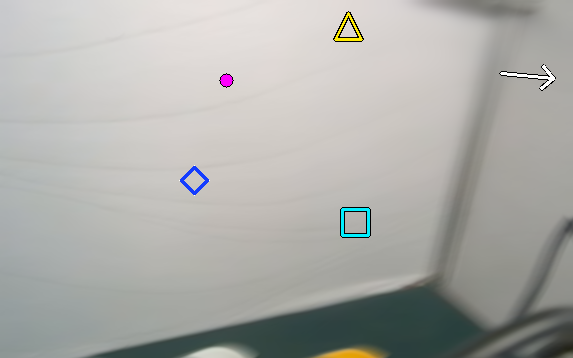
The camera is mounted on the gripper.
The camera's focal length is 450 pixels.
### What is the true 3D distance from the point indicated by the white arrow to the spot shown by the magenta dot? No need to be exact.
58 cm

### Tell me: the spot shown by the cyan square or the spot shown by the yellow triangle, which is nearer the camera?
The spot shown by the yellow triangle

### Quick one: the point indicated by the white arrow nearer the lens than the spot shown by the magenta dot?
No

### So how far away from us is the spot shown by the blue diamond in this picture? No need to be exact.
68 cm

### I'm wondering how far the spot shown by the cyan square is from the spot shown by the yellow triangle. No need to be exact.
34 cm

